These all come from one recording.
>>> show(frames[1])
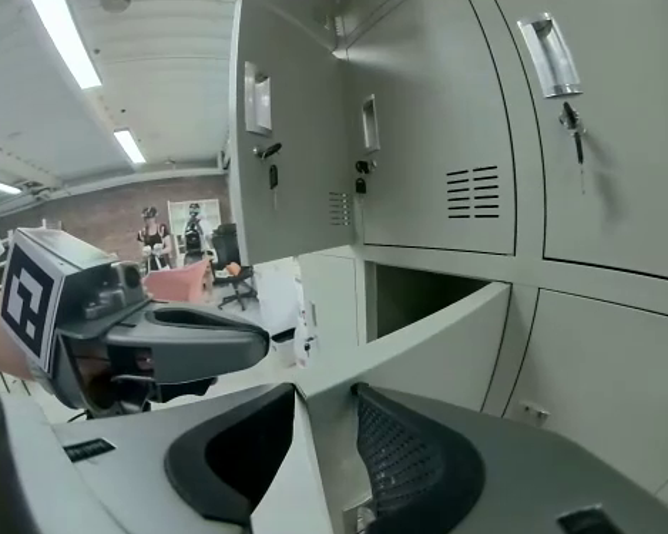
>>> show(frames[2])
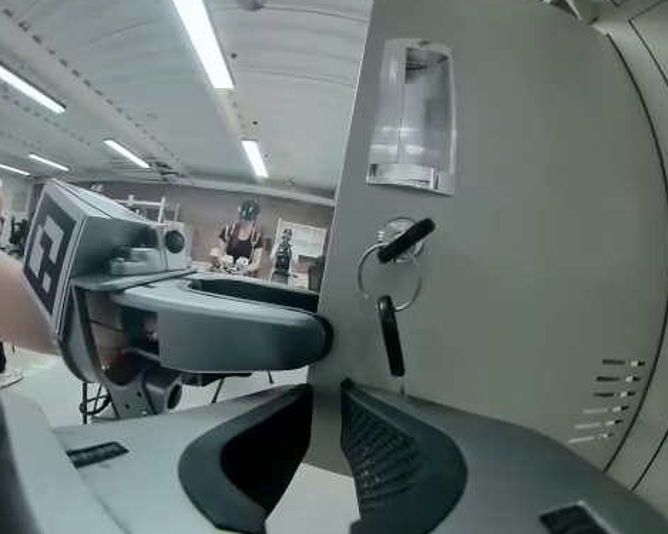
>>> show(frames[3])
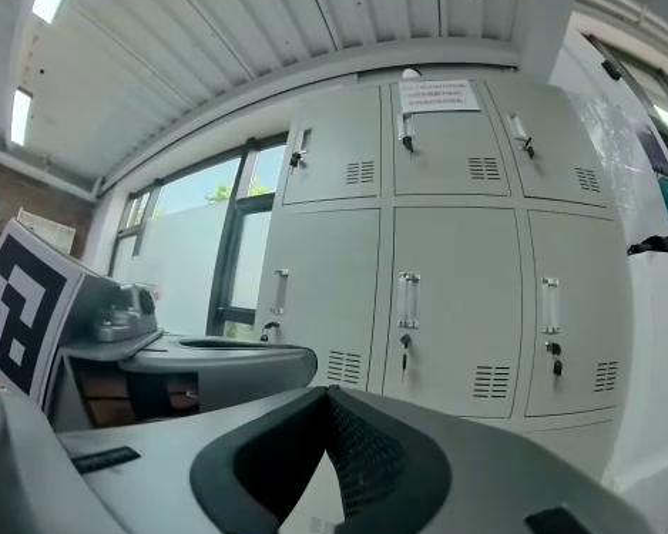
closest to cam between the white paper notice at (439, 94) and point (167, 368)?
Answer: point (167, 368)
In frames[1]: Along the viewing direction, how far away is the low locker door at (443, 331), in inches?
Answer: 5.2
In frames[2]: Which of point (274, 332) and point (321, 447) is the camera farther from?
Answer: point (321, 447)
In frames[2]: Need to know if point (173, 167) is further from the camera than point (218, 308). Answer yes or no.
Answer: yes
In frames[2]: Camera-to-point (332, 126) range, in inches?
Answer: 97.3
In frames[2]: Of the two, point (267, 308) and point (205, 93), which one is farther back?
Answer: point (205, 93)
